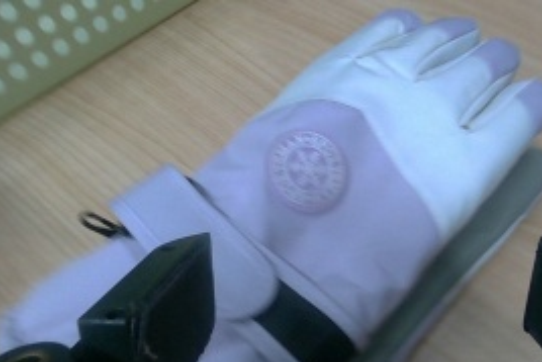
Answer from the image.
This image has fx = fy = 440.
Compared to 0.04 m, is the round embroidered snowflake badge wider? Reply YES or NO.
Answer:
NO
